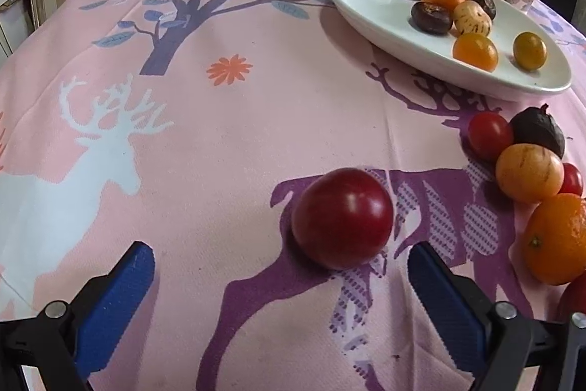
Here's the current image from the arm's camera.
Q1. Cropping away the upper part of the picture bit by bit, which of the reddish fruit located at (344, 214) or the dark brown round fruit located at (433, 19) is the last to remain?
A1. The reddish fruit.

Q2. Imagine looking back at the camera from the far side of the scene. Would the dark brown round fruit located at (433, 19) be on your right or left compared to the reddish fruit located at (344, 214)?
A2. Left.

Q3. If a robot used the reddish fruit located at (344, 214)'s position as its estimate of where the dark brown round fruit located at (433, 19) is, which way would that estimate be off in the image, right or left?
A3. Left.

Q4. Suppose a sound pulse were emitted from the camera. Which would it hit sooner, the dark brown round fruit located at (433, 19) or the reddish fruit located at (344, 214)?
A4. The reddish fruit.

